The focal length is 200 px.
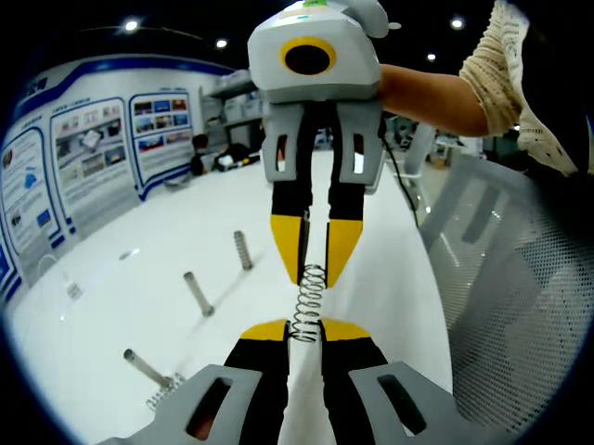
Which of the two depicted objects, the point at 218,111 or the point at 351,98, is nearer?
the point at 351,98

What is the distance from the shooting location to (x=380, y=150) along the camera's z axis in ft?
0.35

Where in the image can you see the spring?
(306,300)

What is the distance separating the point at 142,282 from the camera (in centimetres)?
24.4

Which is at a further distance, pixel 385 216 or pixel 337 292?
pixel 385 216

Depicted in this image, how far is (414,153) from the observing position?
3.495 feet

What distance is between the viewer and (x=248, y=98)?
2420mm

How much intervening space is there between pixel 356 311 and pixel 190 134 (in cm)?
280.5

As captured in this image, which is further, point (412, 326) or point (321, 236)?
point (321, 236)

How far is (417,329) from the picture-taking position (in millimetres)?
148

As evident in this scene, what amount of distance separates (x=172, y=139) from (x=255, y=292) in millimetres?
2524

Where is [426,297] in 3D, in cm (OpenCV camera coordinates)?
(14.4, 8.0, 18.1)

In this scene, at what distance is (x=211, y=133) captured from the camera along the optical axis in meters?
2.49

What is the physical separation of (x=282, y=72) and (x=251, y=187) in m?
0.63

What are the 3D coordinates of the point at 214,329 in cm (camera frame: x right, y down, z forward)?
(-9.0, 10.9, 17.5)

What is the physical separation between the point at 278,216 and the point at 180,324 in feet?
0.60

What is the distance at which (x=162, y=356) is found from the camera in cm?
13.5

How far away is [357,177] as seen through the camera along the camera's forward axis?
0.11 m
